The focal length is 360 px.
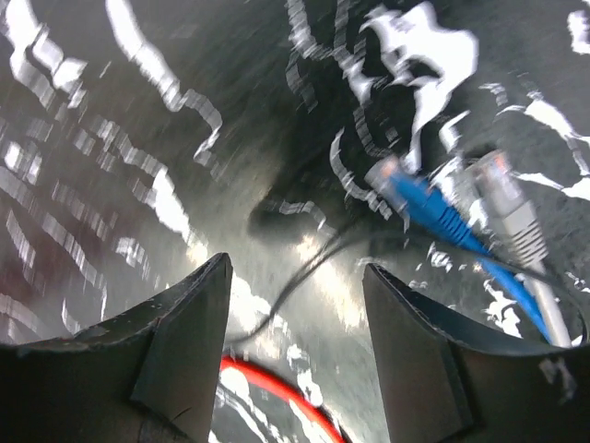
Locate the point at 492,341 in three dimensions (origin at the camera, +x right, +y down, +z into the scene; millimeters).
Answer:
(38, 23, 70)

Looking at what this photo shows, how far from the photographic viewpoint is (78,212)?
0.18 m

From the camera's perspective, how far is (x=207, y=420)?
0.12m

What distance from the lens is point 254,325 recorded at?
0.612 ft

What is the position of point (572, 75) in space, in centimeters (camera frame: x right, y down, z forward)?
(9.1, -5.0, 11.8)

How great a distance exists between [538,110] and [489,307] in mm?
82

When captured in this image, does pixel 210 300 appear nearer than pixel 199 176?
Yes

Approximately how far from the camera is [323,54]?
13.1 cm

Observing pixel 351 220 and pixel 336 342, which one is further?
pixel 336 342

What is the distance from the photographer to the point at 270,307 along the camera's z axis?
180mm

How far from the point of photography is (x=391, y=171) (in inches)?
5.60

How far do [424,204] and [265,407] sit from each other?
148mm

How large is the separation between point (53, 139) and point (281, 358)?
0.511ft

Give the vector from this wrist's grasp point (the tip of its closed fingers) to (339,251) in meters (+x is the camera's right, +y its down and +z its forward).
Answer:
(0.020, -0.008, 0.011)

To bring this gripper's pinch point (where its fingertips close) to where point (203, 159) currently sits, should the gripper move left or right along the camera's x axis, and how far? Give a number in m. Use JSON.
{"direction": "left", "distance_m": 0.040}

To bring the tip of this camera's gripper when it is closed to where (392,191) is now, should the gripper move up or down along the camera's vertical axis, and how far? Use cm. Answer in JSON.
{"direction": "up", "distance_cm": 3.3}

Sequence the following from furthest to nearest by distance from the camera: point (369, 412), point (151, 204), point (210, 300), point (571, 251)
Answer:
point (369, 412), point (151, 204), point (571, 251), point (210, 300)

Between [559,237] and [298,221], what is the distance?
0.10 metres

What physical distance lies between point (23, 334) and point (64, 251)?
82 mm

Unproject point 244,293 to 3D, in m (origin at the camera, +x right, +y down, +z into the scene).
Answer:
(-0.027, 0.034, 0.180)

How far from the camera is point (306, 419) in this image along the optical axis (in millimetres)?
205

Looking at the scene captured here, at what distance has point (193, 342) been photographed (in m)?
0.10

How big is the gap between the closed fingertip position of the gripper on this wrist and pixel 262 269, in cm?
2.8

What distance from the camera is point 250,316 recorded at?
7.27 inches

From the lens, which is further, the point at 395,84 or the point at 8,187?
the point at 8,187

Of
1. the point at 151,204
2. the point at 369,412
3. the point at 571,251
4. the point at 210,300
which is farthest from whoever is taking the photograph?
the point at 369,412

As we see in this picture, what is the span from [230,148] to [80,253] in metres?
0.11
